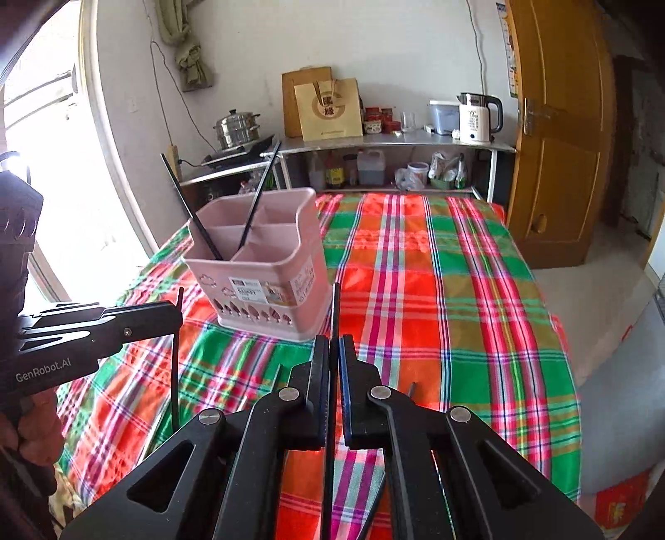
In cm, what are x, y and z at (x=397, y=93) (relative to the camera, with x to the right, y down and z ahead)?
(38.0, -105.2, 113.6)

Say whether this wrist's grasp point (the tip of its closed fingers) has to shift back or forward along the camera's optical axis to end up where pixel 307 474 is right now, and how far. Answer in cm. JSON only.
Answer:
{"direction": "forward", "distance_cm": 4.1}

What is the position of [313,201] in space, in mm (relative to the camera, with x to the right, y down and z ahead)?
(-18, -78, 248)

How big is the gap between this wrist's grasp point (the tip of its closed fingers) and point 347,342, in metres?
0.020

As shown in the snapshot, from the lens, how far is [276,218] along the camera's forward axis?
0.294 metres

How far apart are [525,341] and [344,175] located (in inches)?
55.32

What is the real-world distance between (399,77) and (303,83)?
551 millimetres

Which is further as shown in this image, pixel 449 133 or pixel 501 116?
pixel 449 133

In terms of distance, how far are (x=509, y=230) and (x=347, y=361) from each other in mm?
1401

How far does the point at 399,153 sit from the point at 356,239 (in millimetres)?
1207

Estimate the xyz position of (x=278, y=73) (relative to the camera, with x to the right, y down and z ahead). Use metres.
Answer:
(-0.317, -1.253, 1.164)

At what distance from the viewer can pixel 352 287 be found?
0.336 metres

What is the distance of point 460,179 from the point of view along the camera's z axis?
1.246m

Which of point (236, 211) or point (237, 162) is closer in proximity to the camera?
point (236, 211)

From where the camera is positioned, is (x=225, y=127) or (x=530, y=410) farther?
(x=225, y=127)

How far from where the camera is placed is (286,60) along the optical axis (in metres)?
1.101

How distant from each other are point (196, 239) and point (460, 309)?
0.327 meters

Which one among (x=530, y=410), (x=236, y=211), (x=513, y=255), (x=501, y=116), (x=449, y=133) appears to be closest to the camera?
(x=530, y=410)

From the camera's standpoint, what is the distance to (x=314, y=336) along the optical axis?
0.285 metres

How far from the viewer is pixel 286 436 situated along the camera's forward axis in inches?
2.54

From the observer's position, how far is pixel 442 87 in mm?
1039

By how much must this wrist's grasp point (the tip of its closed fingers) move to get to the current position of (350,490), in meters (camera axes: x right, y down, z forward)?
(0.015, 0.135, 0.025)

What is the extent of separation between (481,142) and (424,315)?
3.301 ft

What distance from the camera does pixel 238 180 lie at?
1346 mm

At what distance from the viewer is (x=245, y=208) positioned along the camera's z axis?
29.7 cm

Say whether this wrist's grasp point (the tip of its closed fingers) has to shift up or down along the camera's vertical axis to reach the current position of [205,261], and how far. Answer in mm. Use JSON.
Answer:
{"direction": "up", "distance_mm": 54}

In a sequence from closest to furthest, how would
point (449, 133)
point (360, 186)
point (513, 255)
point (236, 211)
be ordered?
point (236, 211), point (513, 255), point (449, 133), point (360, 186)
